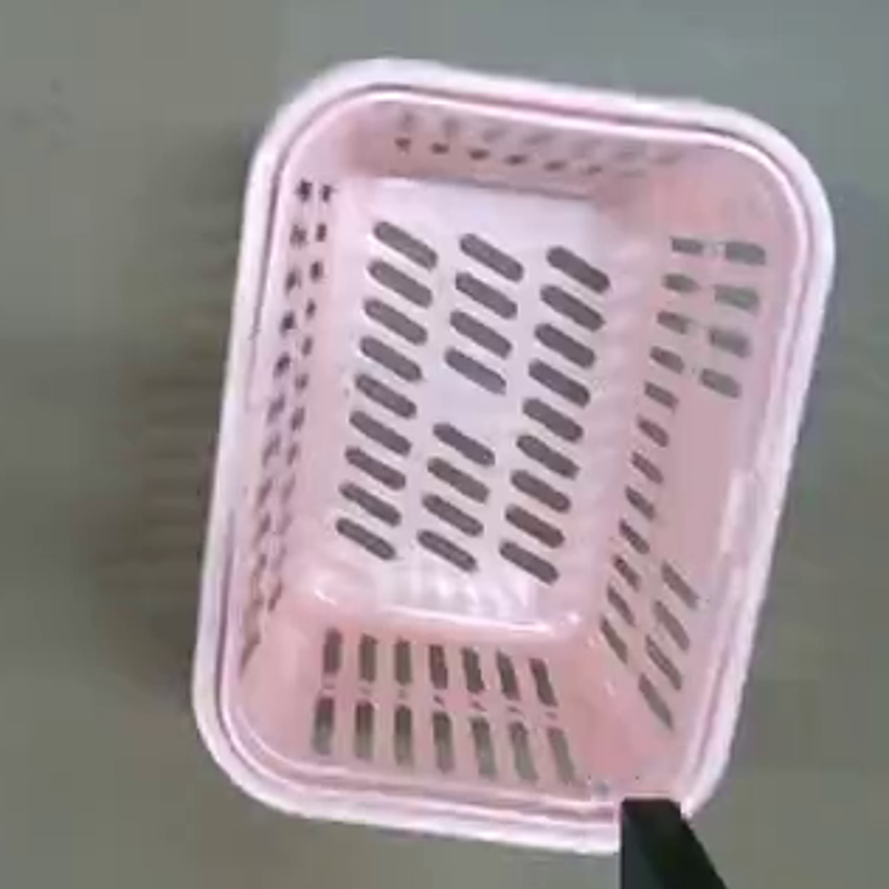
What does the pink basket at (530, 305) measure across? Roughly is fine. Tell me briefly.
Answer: From the image, the width of the pink basket at (530, 305) is estimated at 20 centimetres.
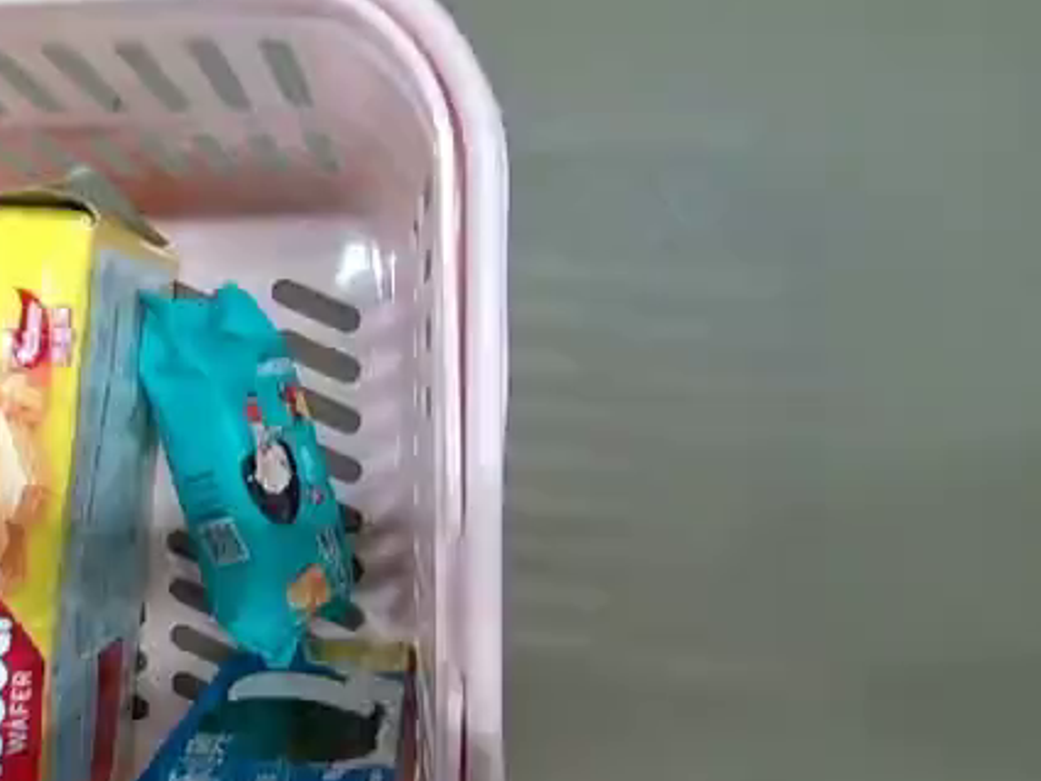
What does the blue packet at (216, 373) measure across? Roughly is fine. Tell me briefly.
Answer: From the image, the width of the blue packet at (216, 373) is estimated at 5 centimetres.
